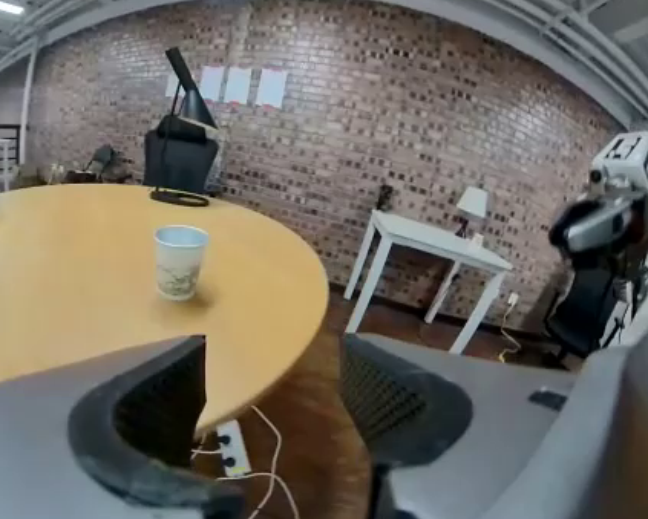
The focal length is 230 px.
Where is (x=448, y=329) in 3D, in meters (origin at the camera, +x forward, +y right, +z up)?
(1.958, 1.080, -0.615)

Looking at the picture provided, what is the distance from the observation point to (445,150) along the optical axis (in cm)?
156.1

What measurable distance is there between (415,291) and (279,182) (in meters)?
1.439

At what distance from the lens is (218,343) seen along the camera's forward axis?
23.1 centimetres

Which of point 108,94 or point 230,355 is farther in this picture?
point 108,94

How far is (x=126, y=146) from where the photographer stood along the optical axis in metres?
1.563

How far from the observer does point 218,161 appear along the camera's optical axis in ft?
5.367

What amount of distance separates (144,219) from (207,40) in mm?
1939

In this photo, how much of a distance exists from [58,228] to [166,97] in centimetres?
196.5

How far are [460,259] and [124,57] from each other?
10.867ft

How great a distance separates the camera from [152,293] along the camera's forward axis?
255 mm

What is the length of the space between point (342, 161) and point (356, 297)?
1.117 m

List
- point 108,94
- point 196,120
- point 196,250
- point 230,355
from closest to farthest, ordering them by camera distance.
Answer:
point 230,355 → point 196,250 → point 196,120 → point 108,94

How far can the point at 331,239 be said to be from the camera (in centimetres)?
184.7

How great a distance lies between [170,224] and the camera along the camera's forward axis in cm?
47.7

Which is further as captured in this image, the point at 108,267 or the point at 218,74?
the point at 218,74

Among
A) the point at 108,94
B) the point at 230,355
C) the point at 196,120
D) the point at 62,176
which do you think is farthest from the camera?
the point at 62,176

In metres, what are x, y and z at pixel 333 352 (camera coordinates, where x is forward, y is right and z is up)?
(1.348, 0.065, -0.548)

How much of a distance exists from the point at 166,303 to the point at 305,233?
161.1 centimetres

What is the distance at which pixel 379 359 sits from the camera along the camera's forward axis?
0.102 meters

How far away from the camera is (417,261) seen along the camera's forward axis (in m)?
1.878

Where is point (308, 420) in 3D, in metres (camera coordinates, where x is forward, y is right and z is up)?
(0.918, -0.038, -0.696)

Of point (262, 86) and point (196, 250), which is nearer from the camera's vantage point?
point (196, 250)
